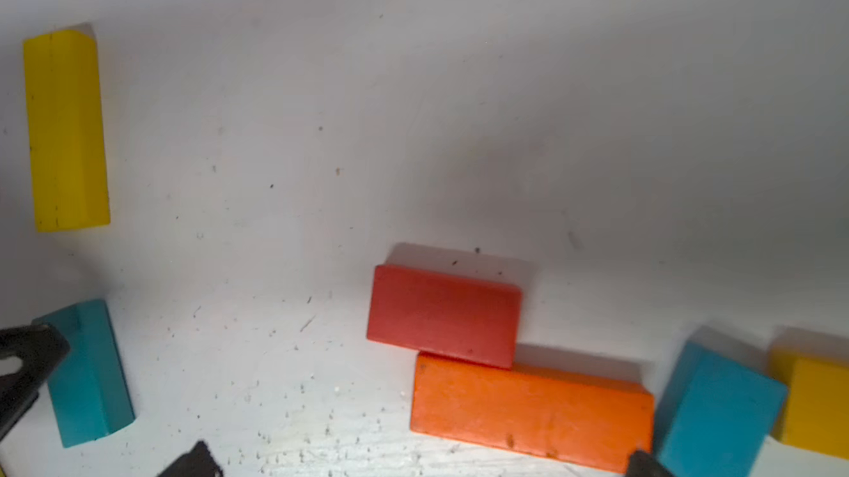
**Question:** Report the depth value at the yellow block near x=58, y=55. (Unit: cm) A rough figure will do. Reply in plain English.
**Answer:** Measured from the camera, the yellow block near x=58, y=55 is 21cm away.

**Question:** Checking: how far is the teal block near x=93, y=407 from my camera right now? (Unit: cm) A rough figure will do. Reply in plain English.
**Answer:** The z-distance from the camera to the teal block near x=93, y=407 is 20cm.

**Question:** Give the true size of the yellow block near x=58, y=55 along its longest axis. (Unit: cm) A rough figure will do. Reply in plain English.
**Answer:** Along its longest axis, the yellow block near x=58, y=55 measures 9cm.

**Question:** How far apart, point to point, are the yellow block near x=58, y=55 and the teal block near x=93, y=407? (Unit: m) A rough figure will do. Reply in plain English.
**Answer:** The yellow block near x=58, y=55 and the teal block near x=93, y=407 sit about 0.16m from each other.

